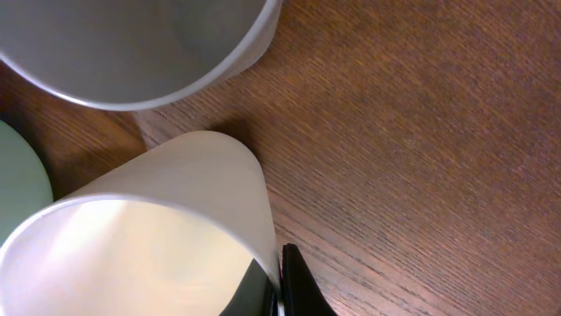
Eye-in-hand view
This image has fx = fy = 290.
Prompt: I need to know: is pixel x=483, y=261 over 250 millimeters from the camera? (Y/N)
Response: N

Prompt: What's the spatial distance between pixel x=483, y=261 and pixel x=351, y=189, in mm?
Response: 86 millimeters

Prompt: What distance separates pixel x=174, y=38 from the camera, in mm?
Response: 133 millimeters

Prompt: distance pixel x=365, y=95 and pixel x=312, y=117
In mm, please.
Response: 28 millimeters

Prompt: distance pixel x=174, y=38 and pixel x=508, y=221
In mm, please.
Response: 196 millimeters

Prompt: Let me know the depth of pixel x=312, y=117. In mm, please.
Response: 147 millimeters

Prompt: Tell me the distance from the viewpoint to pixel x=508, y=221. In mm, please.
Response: 152 millimeters

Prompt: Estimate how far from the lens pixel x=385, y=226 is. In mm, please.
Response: 157 millimeters

